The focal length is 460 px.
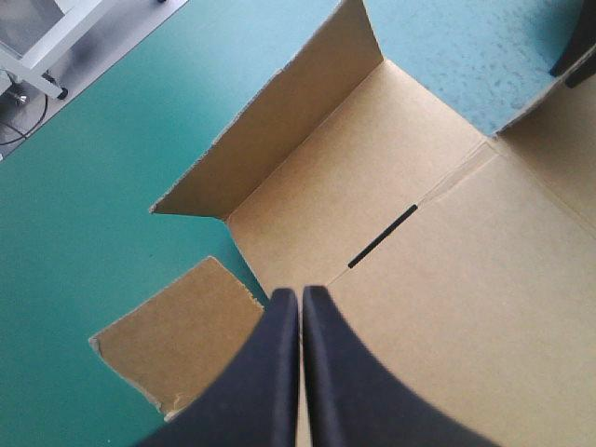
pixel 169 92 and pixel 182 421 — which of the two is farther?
pixel 169 92

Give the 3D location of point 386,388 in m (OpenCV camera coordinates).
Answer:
(0.014, 0.029, 0.072)

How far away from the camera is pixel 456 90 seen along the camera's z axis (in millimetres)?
360

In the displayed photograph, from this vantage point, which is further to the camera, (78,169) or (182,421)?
(78,169)

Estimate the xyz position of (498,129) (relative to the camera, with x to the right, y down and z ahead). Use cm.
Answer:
(14.9, -5.2, 33.8)

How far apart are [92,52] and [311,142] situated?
5.078ft

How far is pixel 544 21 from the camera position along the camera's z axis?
35.4cm

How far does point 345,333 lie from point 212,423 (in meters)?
0.035

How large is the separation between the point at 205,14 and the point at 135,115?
0.426 ft

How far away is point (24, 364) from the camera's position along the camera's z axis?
416 mm

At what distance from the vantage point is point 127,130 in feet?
1.550

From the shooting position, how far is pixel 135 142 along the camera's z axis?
462mm

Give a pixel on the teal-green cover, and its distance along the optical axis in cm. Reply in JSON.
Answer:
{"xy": [102, 196], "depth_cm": 45.3}

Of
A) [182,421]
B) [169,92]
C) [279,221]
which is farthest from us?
[169,92]

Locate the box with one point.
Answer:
(447, 289)

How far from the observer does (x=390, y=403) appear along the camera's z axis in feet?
0.222

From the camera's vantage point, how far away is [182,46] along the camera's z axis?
486 millimetres

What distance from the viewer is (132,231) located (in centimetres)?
42.6

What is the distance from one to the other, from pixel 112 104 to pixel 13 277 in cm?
19.9
